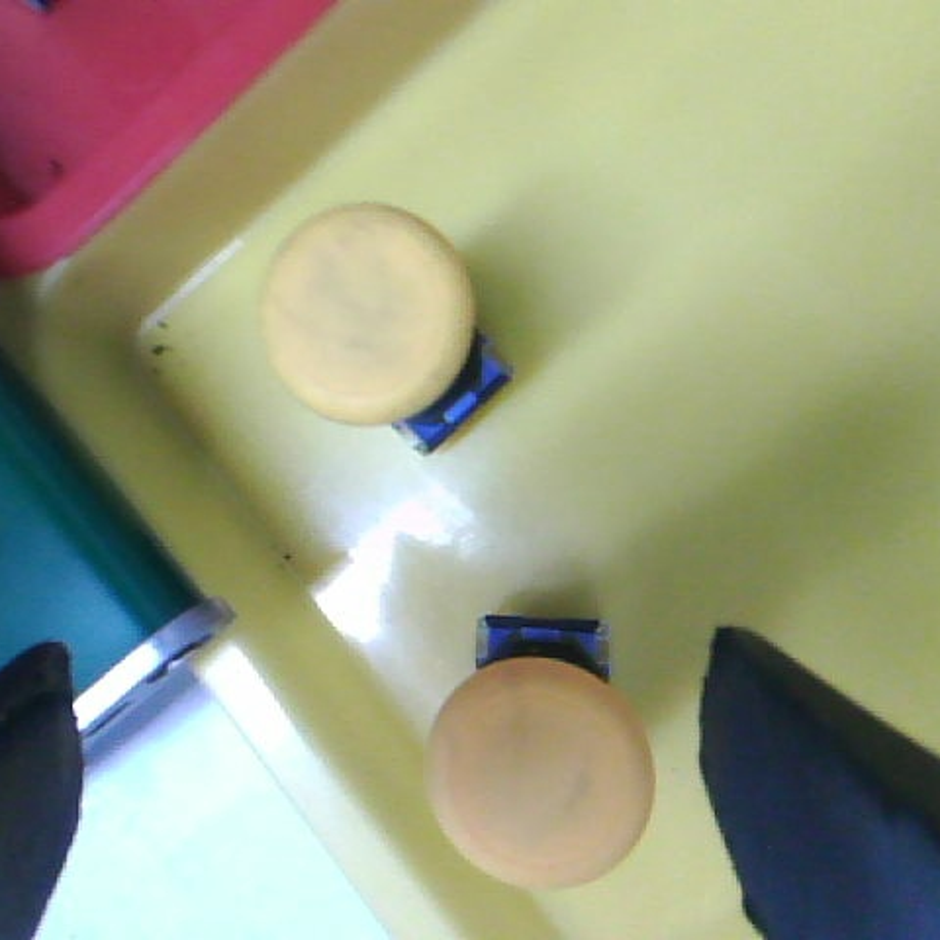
- Report the red tray at (x=59, y=98)'s offset above or below the gripper's aim line in the gripper's frame. Roughly is fine. Reply in plain English.
- Go 7 cm up.
- To grab the red tray at (x=59, y=98), do I steer left or right? Reply in plain English.
- Left.
- How far away is the yellow tray at (x=784, y=294) from the hand's fingertips? Roughly is fine. Reply in plain English.
- The yellow tray at (x=784, y=294) is 16 cm away.
- Please estimate how far the red tray at (x=59, y=98) lies ahead of the gripper tips along its pointing axis. Roughly is fine. Reply in plain English.
- I'd say 18 cm.
